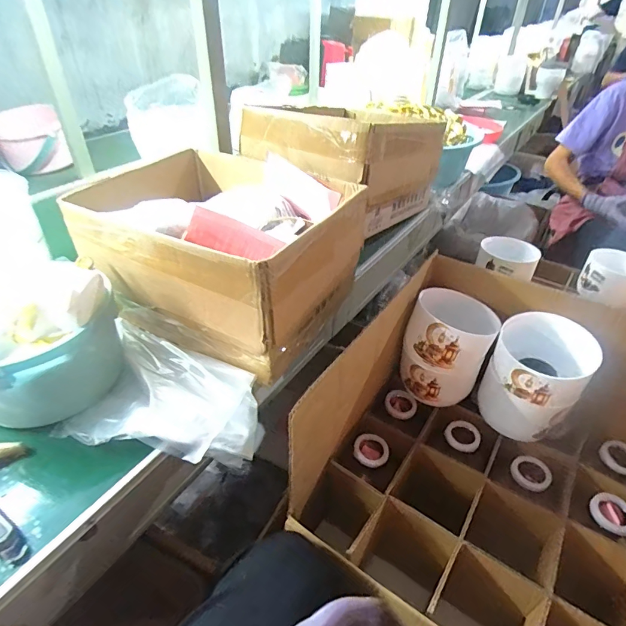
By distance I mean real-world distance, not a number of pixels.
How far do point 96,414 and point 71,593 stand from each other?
215 mm

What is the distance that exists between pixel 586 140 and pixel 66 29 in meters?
1.772

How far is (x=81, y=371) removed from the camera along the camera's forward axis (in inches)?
20.71

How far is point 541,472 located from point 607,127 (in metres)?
1.094

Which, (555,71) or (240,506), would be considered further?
(555,71)

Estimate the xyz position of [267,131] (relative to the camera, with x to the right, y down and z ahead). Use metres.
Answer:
(-0.081, -0.320, 0.736)

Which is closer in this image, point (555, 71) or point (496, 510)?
point (496, 510)

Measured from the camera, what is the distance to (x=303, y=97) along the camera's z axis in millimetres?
1658

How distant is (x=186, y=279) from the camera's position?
1.693ft

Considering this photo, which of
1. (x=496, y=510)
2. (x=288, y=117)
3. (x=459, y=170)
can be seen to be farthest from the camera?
(x=459, y=170)

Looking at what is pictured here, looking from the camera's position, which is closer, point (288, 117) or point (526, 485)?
point (526, 485)

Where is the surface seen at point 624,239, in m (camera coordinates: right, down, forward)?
(0.896, -0.212, 1.197)

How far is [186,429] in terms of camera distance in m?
0.471

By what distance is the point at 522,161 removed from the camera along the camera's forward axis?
1868mm

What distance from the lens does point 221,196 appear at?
0.679 metres

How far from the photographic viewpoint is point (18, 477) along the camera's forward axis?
47.6 cm

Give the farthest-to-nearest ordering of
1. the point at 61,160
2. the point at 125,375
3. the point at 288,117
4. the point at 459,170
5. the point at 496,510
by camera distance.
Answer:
1. the point at 459,170
2. the point at 61,160
3. the point at 288,117
4. the point at 496,510
5. the point at 125,375

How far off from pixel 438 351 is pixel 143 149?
714 millimetres

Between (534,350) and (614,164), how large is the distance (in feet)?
3.179

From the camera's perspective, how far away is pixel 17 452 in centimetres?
48.7

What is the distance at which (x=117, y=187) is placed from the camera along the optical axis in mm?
613

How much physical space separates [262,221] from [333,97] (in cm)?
128.1

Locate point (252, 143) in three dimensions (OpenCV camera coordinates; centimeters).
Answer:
(-11.3, -31.6, 77.6)
